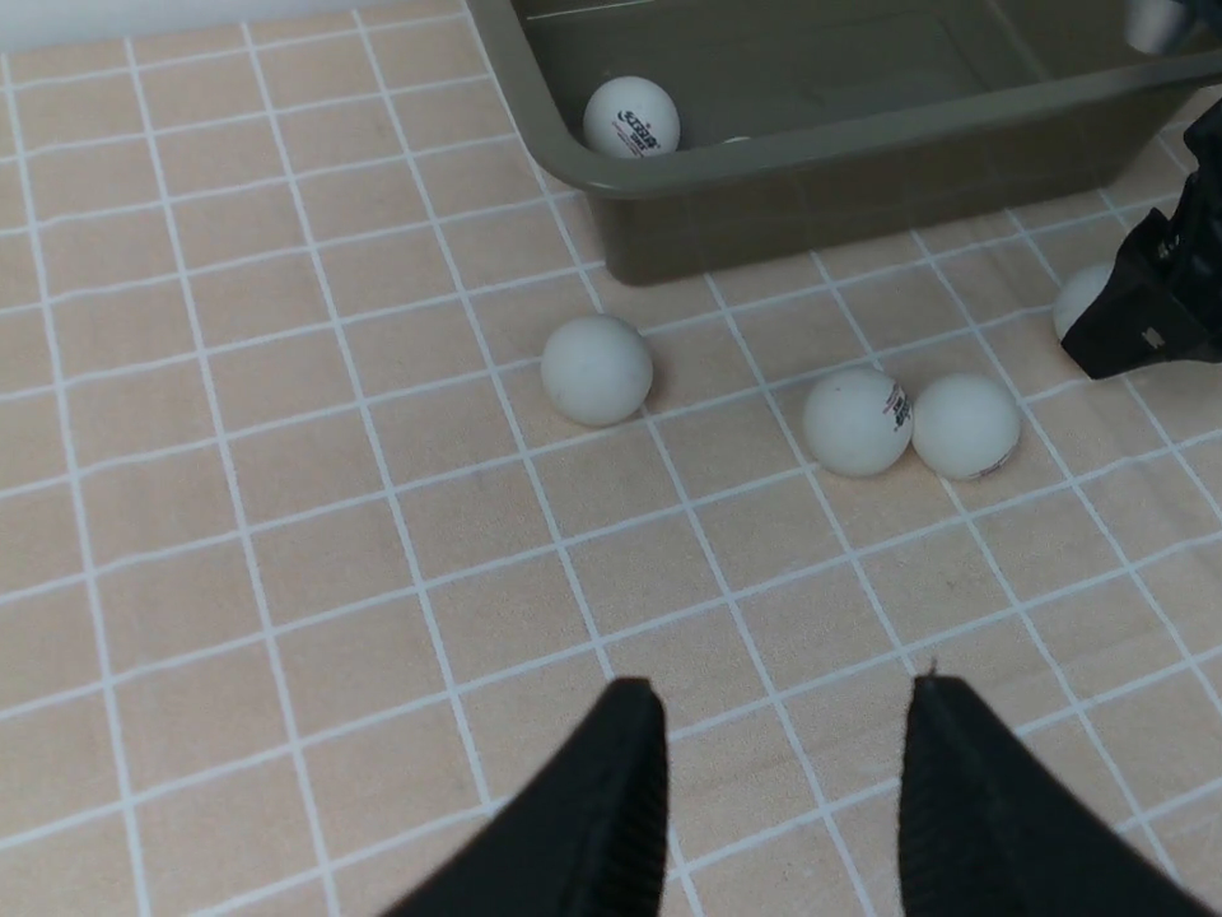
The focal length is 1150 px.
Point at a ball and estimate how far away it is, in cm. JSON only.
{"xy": [598, 358], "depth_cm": 39.9}
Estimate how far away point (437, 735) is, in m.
0.359
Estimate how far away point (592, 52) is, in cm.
53.1
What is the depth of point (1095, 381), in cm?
47.0
